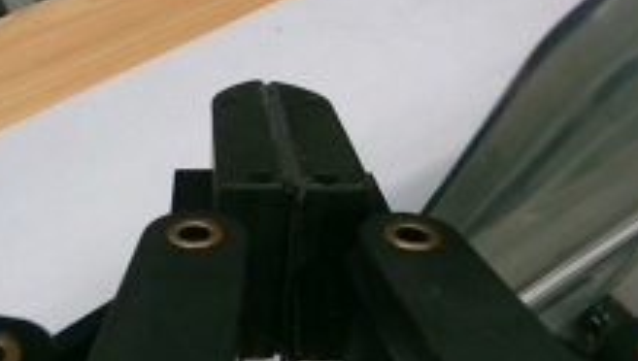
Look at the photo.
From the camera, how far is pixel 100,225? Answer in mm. 225 mm.
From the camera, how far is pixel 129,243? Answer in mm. 221 mm.
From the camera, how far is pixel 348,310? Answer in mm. 86 mm.
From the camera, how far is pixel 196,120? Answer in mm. 256 mm.
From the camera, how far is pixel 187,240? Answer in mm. 75 mm.
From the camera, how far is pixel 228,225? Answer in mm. 77 mm.
